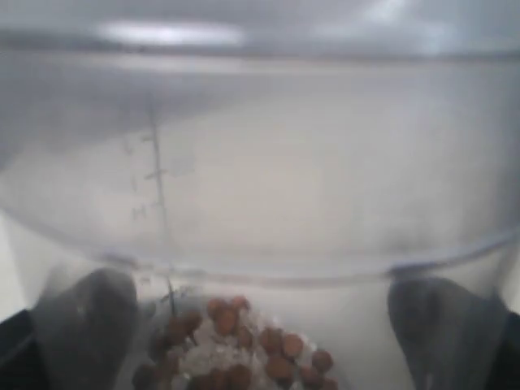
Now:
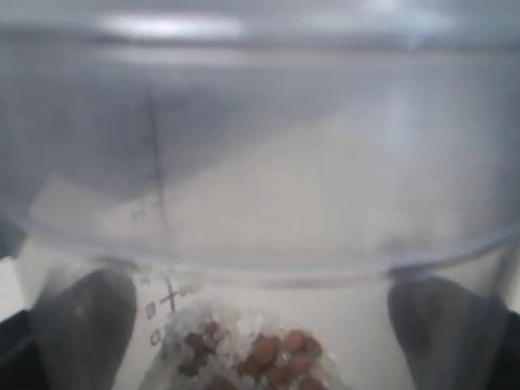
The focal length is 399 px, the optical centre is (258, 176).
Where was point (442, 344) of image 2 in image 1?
on the gripper
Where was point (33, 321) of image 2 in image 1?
on the gripper
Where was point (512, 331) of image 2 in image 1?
on the gripper
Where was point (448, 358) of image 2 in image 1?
on the gripper
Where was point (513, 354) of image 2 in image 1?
on the gripper
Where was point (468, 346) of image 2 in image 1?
on the gripper
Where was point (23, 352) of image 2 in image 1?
on the gripper
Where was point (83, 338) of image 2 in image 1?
on the gripper
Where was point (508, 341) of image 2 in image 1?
on the gripper
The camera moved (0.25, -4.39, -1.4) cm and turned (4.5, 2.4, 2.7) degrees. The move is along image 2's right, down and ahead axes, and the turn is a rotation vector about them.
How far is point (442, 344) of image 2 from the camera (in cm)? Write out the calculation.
In image 1: it moves with the camera, so can't triangulate
Depth ≈ 9.0 cm
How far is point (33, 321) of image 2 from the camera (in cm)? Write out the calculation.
In image 1: it moves with the camera, so can't triangulate
Depth ≈ 8.2 cm
